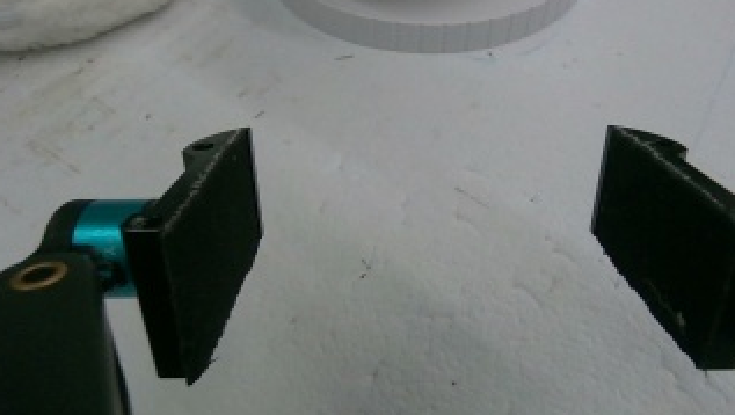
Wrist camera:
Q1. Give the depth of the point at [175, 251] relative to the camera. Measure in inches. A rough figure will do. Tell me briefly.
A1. The point at [175, 251] is at a depth of 3 inches.

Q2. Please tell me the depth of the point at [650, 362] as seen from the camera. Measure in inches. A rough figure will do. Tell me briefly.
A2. Along the camera's viewing axis, the point at [650, 362] is 6 inches out.

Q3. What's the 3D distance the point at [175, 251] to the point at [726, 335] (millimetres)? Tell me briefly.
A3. The point at [175, 251] and the point at [726, 335] are 86 millimetres apart.

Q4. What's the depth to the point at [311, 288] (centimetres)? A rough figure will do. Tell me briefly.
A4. The depth of the point at [311, 288] is 16 centimetres.

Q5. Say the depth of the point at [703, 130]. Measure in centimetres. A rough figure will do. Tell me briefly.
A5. From the lens, the point at [703, 130] is about 19 centimetres away.

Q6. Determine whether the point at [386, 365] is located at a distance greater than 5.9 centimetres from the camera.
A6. Yep.

